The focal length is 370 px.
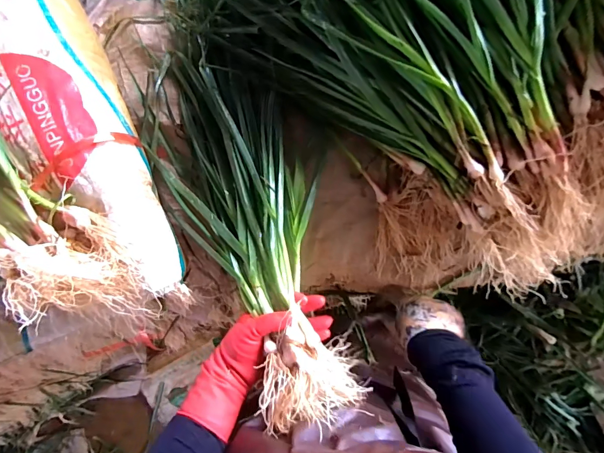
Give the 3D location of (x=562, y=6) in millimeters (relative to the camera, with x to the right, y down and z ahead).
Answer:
(263, -227, 429)

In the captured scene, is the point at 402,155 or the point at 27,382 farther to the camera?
the point at 27,382

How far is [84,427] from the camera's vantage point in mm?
1287

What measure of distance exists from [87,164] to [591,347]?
1.285 meters

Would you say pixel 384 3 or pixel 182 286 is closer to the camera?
pixel 384 3

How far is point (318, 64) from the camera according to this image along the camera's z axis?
51.3 cm

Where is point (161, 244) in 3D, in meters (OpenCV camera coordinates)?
(-0.200, 0.025, 0.496)

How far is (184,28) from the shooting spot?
23.23 inches

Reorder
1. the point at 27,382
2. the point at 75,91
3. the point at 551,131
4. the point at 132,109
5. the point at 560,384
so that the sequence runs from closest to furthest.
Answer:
the point at 551,131 → the point at 75,91 → the point at 132,109 → the point at 27,382 → the point at 560,384

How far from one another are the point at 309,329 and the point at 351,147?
0.277 m

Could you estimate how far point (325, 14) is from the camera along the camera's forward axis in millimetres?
465

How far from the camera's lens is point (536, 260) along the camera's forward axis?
487 millimetres

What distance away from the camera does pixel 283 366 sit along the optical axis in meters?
0.412

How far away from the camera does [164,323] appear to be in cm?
68.3

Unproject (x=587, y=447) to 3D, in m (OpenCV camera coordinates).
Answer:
(0.820, 0.652, 1.196)

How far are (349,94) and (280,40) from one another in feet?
0.425

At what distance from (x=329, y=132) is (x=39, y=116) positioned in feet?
1.317

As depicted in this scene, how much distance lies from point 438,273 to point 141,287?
422mm

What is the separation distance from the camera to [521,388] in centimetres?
119.3

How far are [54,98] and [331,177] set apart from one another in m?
0.407

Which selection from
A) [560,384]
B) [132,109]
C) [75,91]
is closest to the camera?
[75,91]

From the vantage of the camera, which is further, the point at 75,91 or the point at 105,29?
the point at 105,29

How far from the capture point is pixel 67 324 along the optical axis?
0.503 metres
